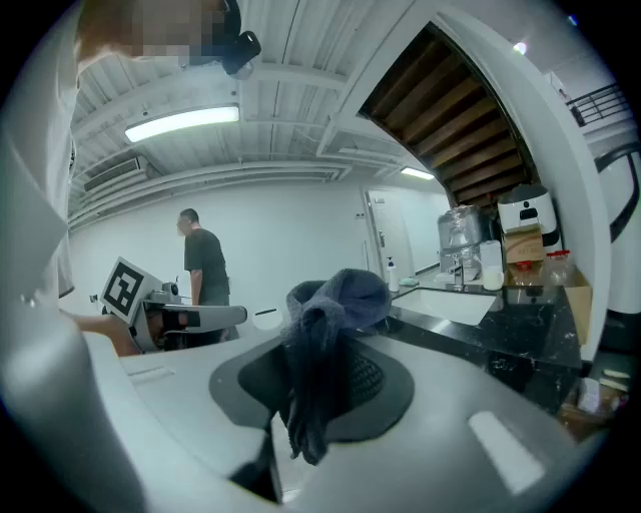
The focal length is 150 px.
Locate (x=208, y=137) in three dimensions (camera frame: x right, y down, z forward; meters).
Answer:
(-1.430, -1.496, 1.447)

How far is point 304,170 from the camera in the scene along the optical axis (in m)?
2.268

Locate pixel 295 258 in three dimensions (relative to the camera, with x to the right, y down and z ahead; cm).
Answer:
(-35.0, 10.4, 241.0)

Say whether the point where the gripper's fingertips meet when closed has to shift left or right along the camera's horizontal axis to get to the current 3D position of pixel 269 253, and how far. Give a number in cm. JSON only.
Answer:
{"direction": "left", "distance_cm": 73.7}

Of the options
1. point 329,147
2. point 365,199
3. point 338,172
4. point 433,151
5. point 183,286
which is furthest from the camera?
point 365,199

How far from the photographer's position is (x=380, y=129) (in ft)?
5.389

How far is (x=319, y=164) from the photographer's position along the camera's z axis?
2188 millimetres

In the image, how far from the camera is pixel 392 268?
2.669 feet

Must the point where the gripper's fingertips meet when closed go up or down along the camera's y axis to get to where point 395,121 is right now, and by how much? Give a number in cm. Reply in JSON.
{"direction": "up", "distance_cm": 160.3}

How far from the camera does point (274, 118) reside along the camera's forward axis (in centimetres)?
150.3

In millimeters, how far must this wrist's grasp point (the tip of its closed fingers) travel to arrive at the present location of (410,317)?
519

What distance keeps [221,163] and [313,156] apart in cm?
152.6

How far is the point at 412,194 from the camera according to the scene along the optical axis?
3.486 meters

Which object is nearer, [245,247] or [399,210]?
[245,247]

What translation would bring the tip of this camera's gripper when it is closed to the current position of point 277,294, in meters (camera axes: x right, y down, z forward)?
(-0.611, 0.609, 2.154)

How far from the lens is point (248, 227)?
7.316 feet

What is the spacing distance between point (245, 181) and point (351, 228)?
2.039 meters

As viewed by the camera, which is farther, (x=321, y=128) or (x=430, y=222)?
(x=430, y=222)

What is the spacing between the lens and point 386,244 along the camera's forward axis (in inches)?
116.91

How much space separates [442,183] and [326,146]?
186.1 cm

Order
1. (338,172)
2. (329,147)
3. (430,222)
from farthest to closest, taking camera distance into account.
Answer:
(430,222) > (338,172) > (329,147)

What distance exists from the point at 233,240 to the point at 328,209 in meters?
1.673

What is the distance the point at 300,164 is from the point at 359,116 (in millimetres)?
1050

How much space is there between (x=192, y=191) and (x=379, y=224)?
348.8cm

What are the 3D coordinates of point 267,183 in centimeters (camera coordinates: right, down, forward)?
(-84.8, -115.4, 238.7)

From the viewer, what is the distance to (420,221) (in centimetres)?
345.1

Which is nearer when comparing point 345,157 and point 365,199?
point 345,157
